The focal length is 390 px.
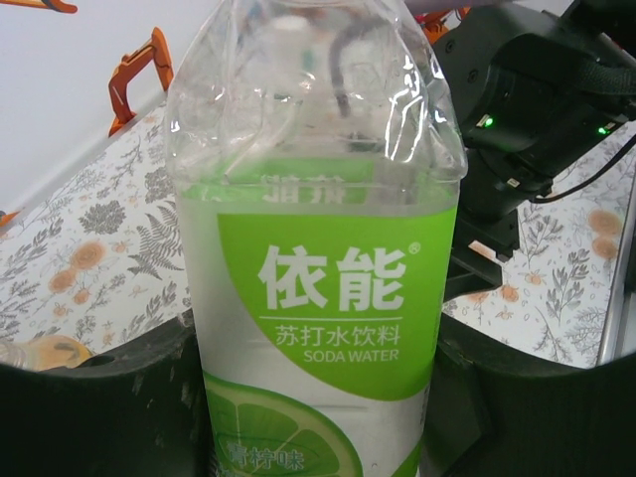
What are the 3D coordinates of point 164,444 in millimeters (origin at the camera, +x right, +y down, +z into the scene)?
(-28, 38, 72)

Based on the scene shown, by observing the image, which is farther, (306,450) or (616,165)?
(616,165)

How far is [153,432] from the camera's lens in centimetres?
6.8

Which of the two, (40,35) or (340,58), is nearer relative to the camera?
(340,58)

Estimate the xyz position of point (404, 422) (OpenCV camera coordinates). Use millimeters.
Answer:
(20, 40, 85)

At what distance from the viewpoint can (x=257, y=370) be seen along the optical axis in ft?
0.25

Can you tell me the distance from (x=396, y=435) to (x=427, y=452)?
0.02 meters

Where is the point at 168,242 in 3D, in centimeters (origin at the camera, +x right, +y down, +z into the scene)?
(-18.8, 0.5, 50.0)

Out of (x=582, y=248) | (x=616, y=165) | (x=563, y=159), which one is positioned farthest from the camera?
(x=616, y=165)

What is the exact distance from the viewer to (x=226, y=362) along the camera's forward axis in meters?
0.08

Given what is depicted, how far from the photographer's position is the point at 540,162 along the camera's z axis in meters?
0.24

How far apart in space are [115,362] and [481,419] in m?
0.07

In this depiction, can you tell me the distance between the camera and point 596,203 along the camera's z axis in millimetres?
508

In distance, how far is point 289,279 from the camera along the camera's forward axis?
6.8 cm

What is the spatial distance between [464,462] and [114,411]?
0.06 meters

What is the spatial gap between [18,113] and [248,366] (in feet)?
2.01

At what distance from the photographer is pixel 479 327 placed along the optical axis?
42.4 centimetres

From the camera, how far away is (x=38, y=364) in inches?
9.07

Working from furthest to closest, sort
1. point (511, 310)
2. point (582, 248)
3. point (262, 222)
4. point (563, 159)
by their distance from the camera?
point (582, 248), point (511, 310), point (563, 159), point (262, 222)

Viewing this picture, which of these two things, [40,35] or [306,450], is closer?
[306,450]

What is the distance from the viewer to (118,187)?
55.7 cm

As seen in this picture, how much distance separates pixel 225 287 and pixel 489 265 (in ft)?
0.92
